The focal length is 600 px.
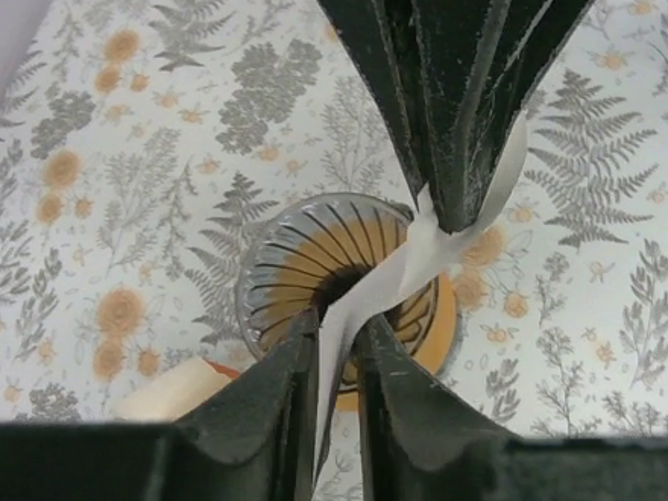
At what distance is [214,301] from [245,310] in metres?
0.194

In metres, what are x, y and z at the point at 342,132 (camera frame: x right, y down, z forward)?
(0.008, -0.105, 0.531)

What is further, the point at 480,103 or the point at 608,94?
the point at 608,94

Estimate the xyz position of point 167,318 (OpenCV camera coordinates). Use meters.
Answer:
(-0.143, 0.058, 0.517)

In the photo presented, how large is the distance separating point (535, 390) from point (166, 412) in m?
0.255

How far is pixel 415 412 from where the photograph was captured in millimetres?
82

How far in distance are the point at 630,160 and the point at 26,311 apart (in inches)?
21.34

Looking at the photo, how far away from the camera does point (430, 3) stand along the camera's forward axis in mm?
87

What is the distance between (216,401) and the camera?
0.089 metres

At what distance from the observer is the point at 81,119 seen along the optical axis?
0.611 metres

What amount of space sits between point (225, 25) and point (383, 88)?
1.784 feet

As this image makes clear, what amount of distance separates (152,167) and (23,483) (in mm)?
567

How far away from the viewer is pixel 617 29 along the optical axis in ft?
1.629

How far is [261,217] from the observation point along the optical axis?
52.4 cm

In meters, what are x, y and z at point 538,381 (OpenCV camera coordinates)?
(0.148, 0.095, 0.427)

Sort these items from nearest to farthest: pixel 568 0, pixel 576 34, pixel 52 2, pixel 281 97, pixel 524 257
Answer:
pixel 568 0 → pixel 524 257 → pixel 576 34 → pixel 281 97 → pixel 52 2

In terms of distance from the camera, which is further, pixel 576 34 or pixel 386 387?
pixel 576 34

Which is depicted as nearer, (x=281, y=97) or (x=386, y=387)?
(x=386, y=387)

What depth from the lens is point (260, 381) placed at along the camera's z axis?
9.7 centimetres

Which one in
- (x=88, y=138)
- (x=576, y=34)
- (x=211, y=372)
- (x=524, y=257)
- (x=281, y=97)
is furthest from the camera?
(x=88, y=138)

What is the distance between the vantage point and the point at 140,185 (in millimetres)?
567

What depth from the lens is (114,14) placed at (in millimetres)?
646
